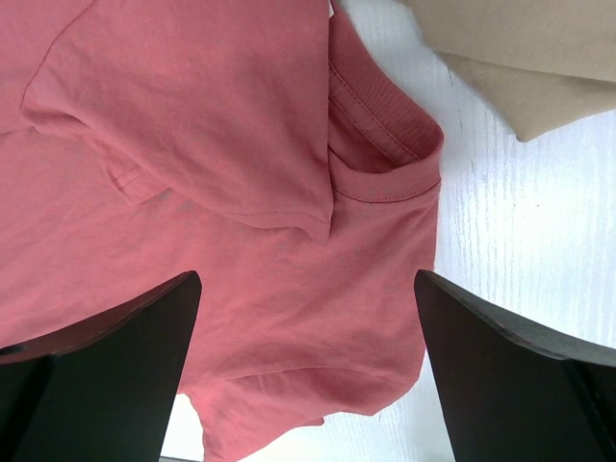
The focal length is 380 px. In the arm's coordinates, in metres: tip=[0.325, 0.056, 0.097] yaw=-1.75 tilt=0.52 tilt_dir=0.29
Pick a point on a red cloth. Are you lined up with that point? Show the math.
Red cloth: at (300, 211)
Going straight down, the gripper lands at: (339, 216)
Error right in the picture: about -0.022 m
Error up in the picture: about 0.001 m
Picture right, in the arm's axes = (cos(yaw), sin(yaw)) = (cos(-1.75), sin(-1.75)) = (-0.178, -0.984)
Picture up, in the arm's axes = (-sin(yaw), cos(yaw)) = (0.984, -0.178)
Move = error right * picture right + error up * picture up = -0.022 * (-0.178, -0.984) + 0.001 * (0.984, -0.178) = (0.005, 0.021) m
Goal = tip + move = (0.325, 0.056) + (0.005, 0.021) = (0.330, 0.077) m
Length of the move = sqrt(0.005^2 + 0.021^2) = 0.022 m
Lined up (within 0.02 m)? 0.022 >= 0.02, so no
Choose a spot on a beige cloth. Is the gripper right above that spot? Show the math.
Beige cloth: at (537, 57)
Going straight down, the gripper lands at: (339, 216)
Error right in the picture: about 0.083 m
Error up in the picture: about 0.080 m
Picture right, in the arm's axes = (cos(yaw), sin(yaw)) = (cos(-1.75), sin(-1.75)) = (-0.178, -0.984)
Picture up, in the arm's axes = (-sin(yaw), cos(yaw)) = (0.984, -0.178)
Move = error right * picture right + error up * picture up = 0.083 * (-0.178, -0.984) + 0.080 * (0.984, -0.178) = (0.064, -0.096) m
Goal = tip + move = (0.325, 0.056) + (0.064, -0.096) = (0.389, -0.040) m
Length of the move = sqrt(0.064^2 + (-0.096)^2) = 0.115 m
Lined up (within 0.02 m)? 0.115 >= 0.02, so no
